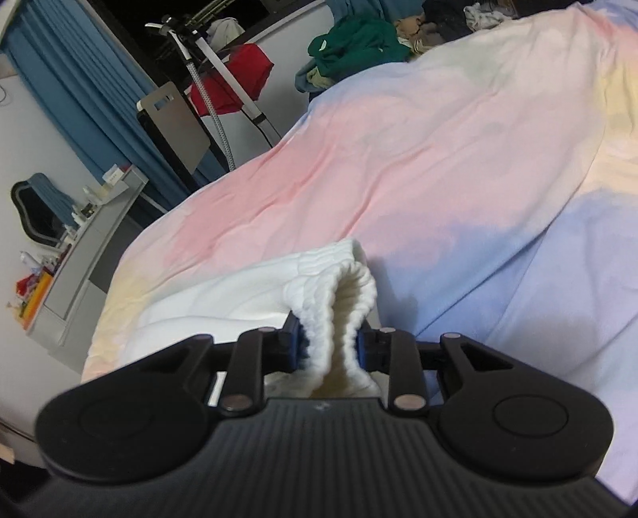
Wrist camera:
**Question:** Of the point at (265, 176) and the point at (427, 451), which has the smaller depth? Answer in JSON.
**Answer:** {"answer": "point at (427, 451)"}

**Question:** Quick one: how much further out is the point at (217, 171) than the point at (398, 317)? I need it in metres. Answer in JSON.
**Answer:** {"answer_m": 1.684}

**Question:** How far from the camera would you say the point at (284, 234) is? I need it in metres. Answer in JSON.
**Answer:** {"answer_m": 0.354}

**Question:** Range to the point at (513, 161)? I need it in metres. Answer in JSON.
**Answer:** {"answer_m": 0.227}

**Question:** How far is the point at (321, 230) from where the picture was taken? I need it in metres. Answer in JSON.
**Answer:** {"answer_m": 0.321}

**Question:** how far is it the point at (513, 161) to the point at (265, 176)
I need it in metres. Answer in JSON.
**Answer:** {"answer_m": 0.353}

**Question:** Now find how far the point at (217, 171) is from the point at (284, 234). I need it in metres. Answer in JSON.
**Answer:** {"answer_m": 1.759}

